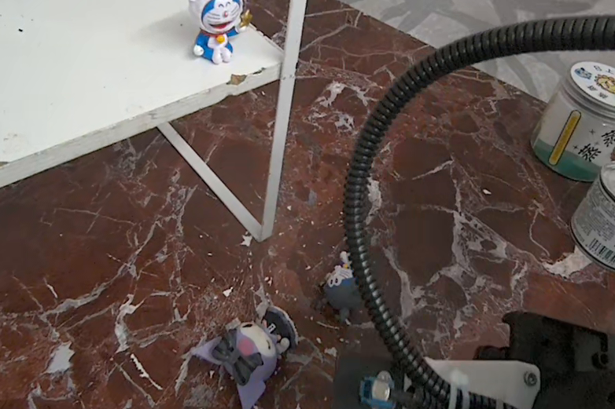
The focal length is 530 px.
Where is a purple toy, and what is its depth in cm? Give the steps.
Pixel: (247, 351)
Edge pixels: (230, 374), (293, 324)
Size in pixels = √((293 − 230)² + (374 − 324)²) = 80 px
Physical size ≈ 5.2 cm
Depth = focal length × physical size / size in pixels = 530 × 5.2 / 80 = 34.5 cm
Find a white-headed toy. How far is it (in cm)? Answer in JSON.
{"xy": [215, 1], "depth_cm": 29.5}
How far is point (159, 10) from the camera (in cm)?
35.5
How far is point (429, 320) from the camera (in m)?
0.407
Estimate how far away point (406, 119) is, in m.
0.584
